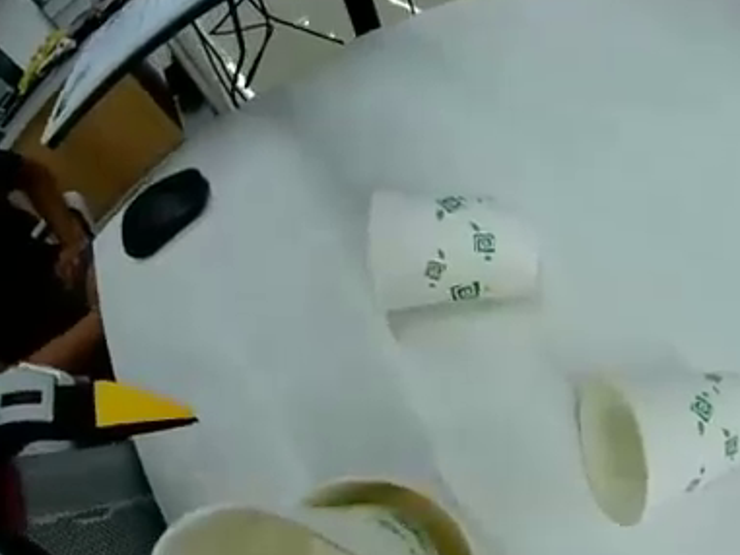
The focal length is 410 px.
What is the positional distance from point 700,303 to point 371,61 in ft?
1.182

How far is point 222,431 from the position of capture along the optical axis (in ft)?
0.820

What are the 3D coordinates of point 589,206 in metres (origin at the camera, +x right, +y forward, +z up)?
(0.146, 0.249, 0.055)

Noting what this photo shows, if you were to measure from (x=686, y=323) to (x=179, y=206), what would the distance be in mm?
394

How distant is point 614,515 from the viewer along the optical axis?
15.6 cm

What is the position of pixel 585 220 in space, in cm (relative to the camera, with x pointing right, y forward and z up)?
(14.0, 24.5, 4.4)

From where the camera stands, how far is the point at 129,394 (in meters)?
0.151

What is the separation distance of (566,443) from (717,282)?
0.158 metres

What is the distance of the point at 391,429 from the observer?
0.725 feet

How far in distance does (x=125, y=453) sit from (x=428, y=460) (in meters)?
0.247

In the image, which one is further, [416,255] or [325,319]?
[325,319]

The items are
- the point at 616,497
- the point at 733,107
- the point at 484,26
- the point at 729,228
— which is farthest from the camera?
the point at 484,26

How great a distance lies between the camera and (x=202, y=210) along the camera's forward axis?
33.6cm

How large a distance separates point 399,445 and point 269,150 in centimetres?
27.3

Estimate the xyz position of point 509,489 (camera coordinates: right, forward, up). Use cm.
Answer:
(7.5, 18.9, -11.4)

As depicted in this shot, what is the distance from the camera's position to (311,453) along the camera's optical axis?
0.747 feet

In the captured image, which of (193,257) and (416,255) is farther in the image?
(193,257)

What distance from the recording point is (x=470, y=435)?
20.8 centimetres

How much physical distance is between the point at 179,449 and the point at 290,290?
0.140m

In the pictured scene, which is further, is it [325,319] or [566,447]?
[325,319]

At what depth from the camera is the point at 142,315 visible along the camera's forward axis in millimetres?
316

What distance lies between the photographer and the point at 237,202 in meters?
0.332

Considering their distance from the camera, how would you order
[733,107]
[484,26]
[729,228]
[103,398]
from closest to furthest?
1. [103,398]
2. [729,228]
3. [733,107]
4. [484,26]
